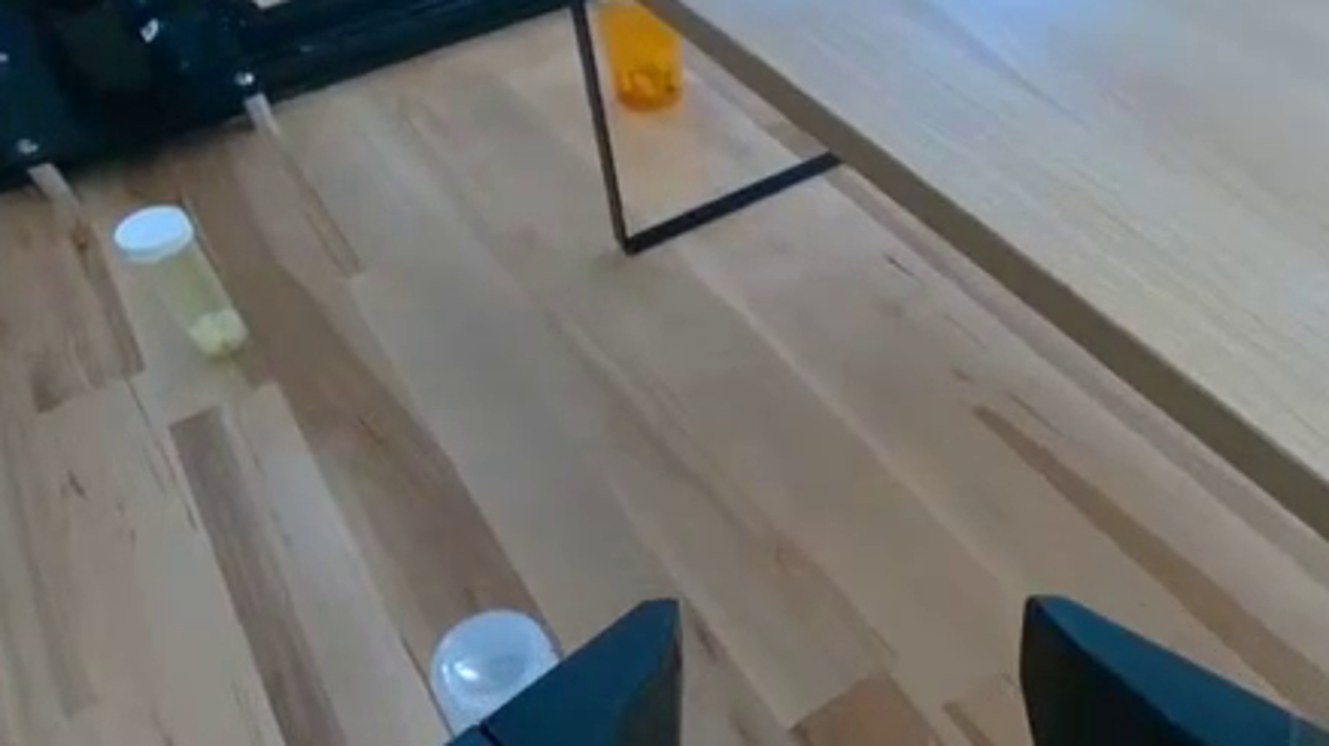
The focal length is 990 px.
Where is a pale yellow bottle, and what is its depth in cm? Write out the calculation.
Pixel: (159, 250)
Opposite edges: (143, 211), (216, 357)
Size in pixels = sqrt((216 - 143)^2 + (357 - 211)^2) = 163 px
Physical size: about 6.3 cm
Distance = focal length * physical size / size in pixels = 990 * 6.3 / 163 = 38.3 cm
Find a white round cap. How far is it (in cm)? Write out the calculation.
Pixel: (496, 650)
Opposite edges: (436, 698), (535, 623)
Size in pixels = sqrt((535 - 436)^2 + (698 - 623)^2) = 124 px
Physical size: about 3.1 cm
Distance = focal length * physical size / size in pixels = 990 * 3.1 / 124 = 24.8 cm
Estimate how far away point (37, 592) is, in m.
0.34
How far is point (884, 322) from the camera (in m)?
0.42
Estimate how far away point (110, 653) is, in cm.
32.4
